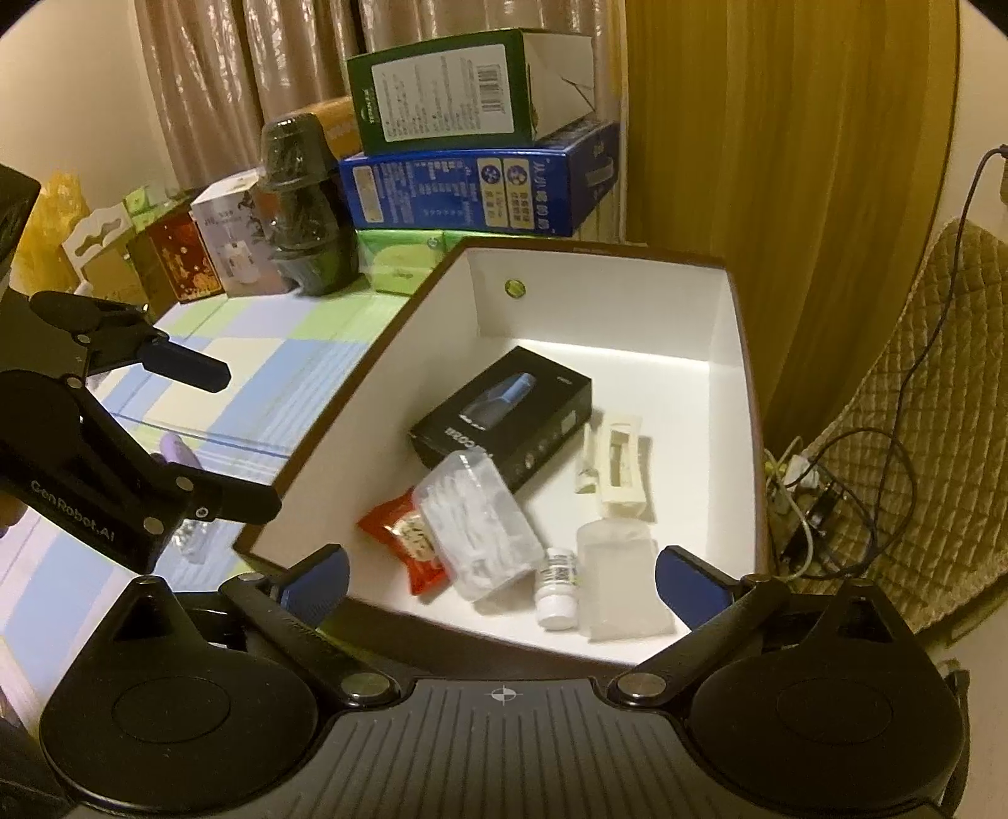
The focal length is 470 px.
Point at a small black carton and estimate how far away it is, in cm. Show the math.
Pixel: (526, 402)
Opposite edges: (472, 379), (541, 463)
Apparent span = √((541 - 472)² + (463 - 379)²) = 109 px
Real span ≈ 8.9 cm
Depth = focal length · real span / apparent span = 470 · 8.9 / 109 = 38.4 cm
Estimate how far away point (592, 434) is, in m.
0.361
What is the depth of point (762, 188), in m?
0.520
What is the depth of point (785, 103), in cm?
41.9
